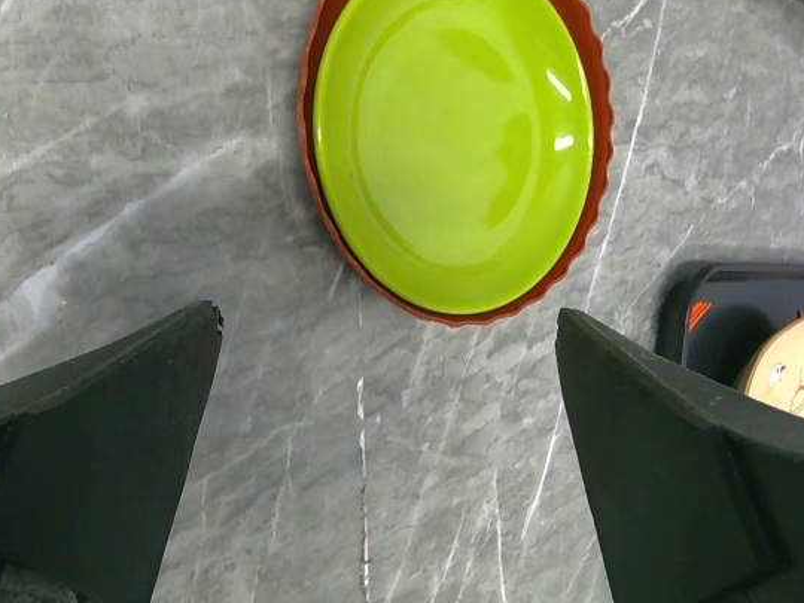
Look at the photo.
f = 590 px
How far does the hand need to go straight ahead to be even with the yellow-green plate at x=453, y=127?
Around 123 millimeters to go.

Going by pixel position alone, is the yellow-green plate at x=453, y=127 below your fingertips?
No.

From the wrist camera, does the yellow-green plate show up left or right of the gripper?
right

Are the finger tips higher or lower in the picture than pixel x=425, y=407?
The finger tips are higher in the picture.

